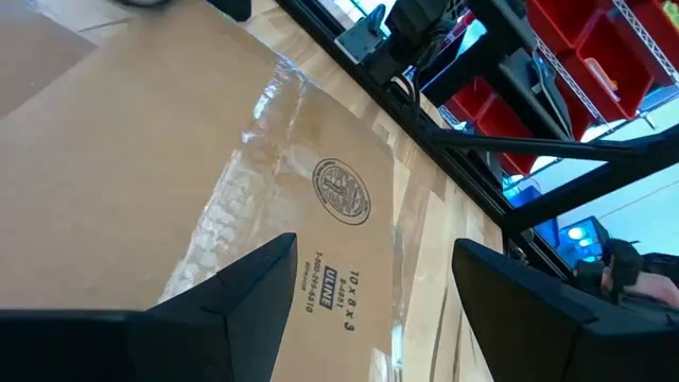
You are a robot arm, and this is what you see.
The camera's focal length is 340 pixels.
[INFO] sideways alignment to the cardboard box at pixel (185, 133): 95 millimetres to the left
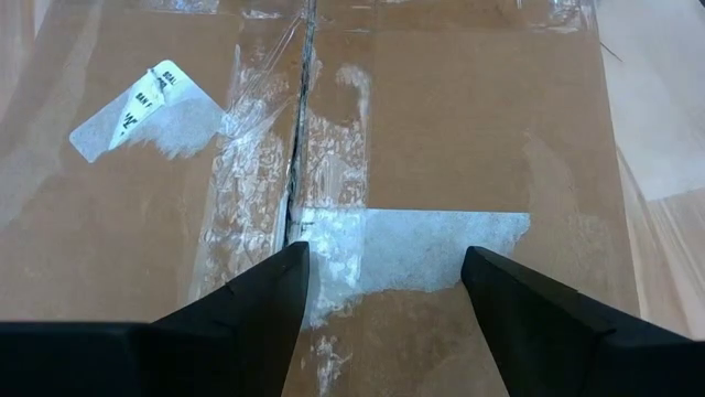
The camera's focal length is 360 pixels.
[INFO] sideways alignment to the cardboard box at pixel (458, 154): 25 millimetres to the right
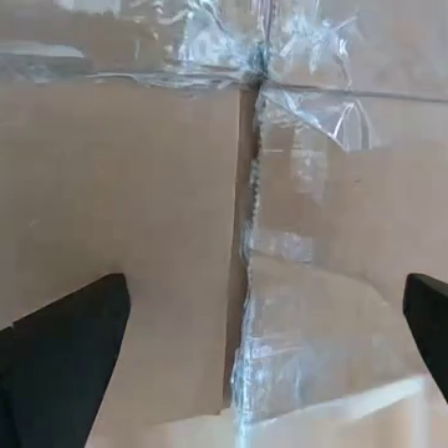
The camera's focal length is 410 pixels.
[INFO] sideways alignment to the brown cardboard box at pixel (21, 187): 61 millimetres to the left
